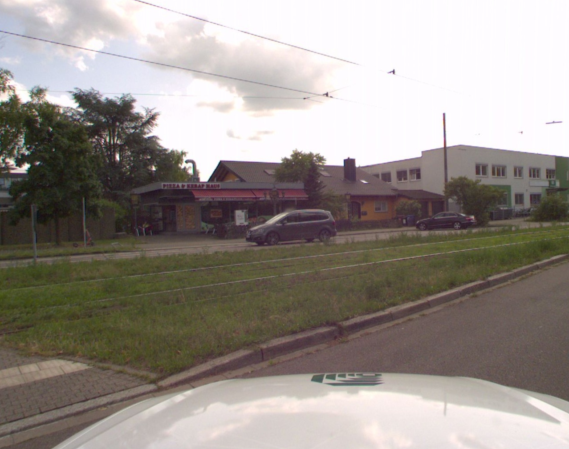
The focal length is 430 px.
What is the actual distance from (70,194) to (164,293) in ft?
71.8

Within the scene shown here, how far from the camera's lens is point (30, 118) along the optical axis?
86.6 feet

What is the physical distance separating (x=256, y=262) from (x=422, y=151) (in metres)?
47.6

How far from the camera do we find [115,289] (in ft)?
31.3

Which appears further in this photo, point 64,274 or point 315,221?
point 315,221

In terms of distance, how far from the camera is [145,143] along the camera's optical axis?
5979 cm

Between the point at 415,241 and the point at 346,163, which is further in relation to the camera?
the point at 346,163

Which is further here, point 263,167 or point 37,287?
point 263,167

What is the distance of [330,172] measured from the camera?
169 feet

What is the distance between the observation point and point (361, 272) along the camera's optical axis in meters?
10.2

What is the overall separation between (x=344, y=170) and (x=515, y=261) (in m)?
40.9

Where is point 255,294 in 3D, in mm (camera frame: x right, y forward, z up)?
(-451, 7658, -1198)

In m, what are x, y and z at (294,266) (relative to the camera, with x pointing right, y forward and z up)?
(0.36, 12.33, -1.16)

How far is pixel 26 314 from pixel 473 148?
175ft

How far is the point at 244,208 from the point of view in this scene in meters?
36.2

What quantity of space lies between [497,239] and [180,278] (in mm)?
13968

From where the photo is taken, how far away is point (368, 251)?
15.4m

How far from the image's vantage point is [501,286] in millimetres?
7452

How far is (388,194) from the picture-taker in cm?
4703

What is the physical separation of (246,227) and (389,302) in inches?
993

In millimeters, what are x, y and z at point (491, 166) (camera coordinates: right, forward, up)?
(27453, 53676, 7613)

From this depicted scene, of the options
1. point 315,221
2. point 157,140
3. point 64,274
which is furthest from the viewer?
point 157,140

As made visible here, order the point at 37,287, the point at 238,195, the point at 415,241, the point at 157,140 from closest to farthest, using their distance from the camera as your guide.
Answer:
the point at 37,287 < the point at 415,241 < the point at 238,195 < the point at 157,140
